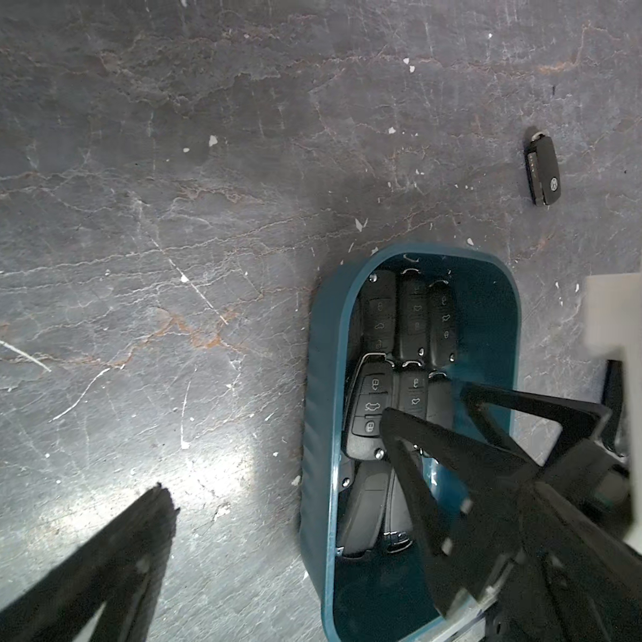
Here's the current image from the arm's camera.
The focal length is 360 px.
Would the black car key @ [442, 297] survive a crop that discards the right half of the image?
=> No
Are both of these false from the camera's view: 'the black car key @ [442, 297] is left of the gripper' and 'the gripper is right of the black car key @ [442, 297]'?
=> Yes
